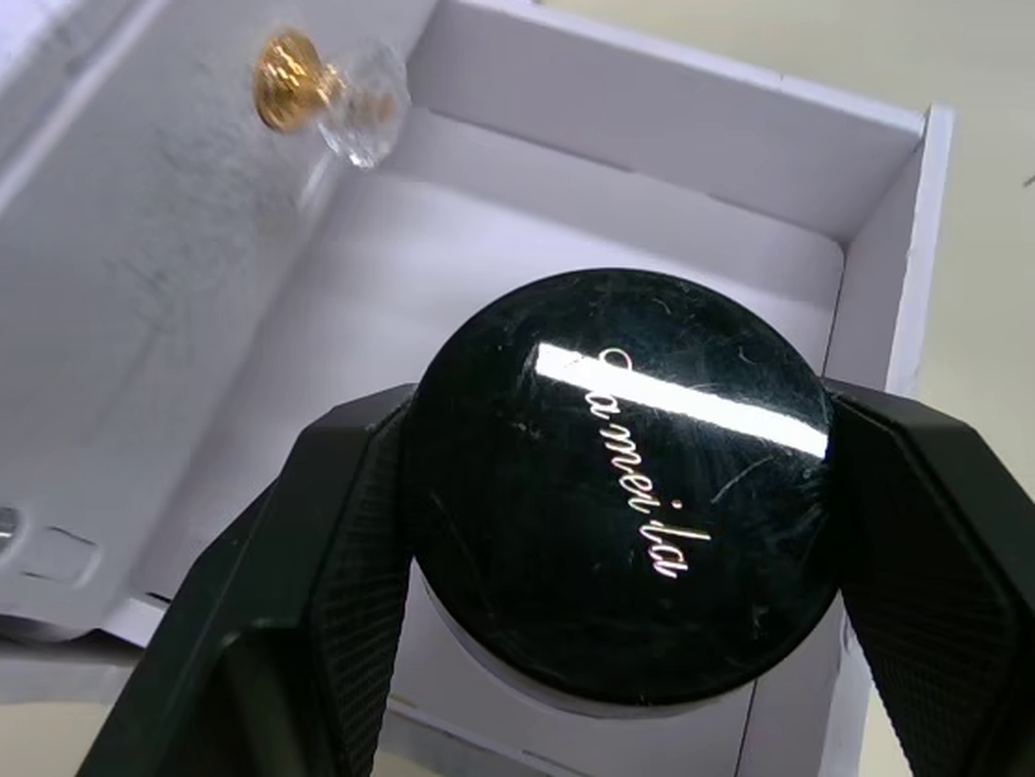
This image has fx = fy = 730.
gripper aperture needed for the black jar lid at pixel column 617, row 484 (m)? I'd estimate 0.046 metres.
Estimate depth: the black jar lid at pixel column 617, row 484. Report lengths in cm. 7.5 centimetres or so.
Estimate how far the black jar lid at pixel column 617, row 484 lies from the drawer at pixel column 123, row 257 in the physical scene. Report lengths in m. Roughly 0.065 metres.
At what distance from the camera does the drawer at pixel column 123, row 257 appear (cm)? Roughly 8.9 centimetres.
